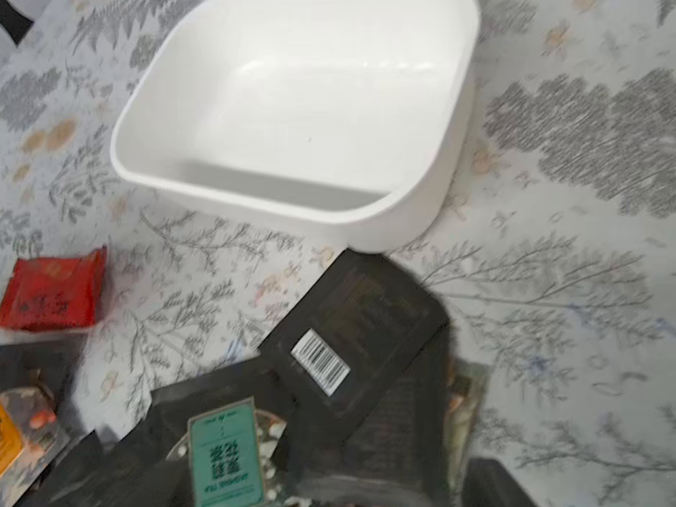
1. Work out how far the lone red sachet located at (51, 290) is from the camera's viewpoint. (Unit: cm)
About 36.3 cm from the camera.
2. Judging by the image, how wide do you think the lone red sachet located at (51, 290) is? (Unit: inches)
About 2.3 in across.
